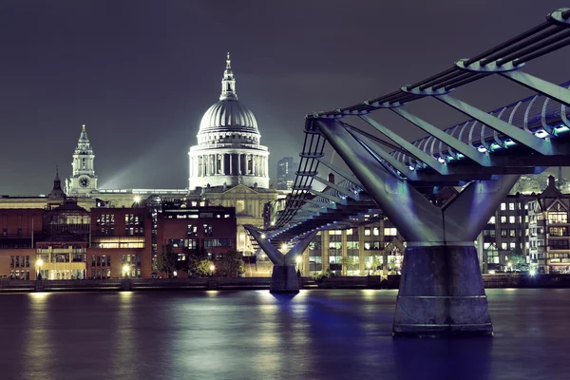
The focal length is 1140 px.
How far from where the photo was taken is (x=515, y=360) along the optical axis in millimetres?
51812

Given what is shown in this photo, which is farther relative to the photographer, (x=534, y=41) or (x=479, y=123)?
(x=479, y=123)

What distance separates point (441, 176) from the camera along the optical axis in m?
54.2

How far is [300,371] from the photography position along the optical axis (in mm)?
48219

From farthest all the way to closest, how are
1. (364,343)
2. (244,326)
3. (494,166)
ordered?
1. (244,326)
2. (364,343)
3. (494,166)

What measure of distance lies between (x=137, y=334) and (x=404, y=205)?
24.9 metres

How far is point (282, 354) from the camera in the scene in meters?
56.3

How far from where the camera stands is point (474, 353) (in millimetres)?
51781

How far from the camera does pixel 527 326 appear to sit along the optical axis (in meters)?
75.1

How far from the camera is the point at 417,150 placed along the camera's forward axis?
165ft

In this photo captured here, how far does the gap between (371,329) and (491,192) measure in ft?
66.0

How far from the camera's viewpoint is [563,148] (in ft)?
144

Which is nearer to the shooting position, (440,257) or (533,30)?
(533,30)

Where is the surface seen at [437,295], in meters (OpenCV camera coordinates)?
(7.19, 4.99, 53.56)

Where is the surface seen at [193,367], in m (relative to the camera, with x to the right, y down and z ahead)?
(-4.09, 7.90, 50.69)

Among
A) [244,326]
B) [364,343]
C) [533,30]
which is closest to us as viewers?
[533,30]

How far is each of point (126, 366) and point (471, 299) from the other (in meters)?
16.5

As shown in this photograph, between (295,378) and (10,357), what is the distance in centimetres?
1827

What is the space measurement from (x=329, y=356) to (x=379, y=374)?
781cm

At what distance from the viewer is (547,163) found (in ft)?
155

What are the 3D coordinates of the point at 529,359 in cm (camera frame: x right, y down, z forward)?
(1142, 791, 5303)

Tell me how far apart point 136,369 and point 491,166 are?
18.0 meters

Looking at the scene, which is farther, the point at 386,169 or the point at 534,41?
the point at 386,169
